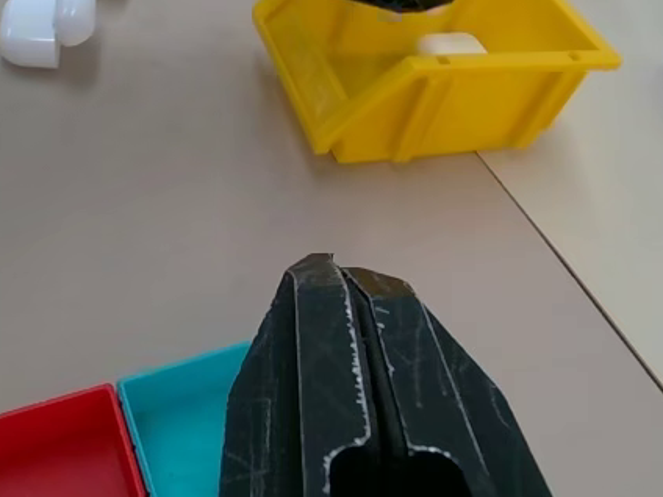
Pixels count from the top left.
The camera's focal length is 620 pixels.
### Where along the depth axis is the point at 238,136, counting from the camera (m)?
The point at 238,136 sits about 0.337 meters away.

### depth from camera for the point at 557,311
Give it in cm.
31.5 centimeters or so.

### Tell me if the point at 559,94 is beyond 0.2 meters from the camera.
Yep

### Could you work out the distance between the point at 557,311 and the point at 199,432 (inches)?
Just about 7.3 inches.

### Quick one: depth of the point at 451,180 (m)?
That's 0.358 meters.

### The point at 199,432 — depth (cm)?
Estimated at 22.9 centimeters.

